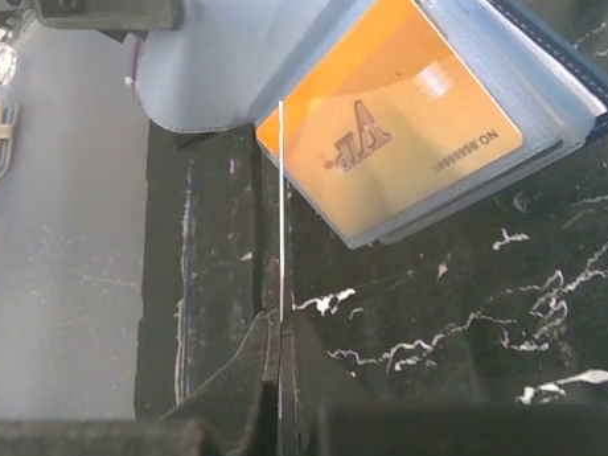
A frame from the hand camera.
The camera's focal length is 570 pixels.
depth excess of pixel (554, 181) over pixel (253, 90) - 5.2 centimeters
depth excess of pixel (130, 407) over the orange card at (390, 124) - 22.3 centimeters
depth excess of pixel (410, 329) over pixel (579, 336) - 5.1 centimeters
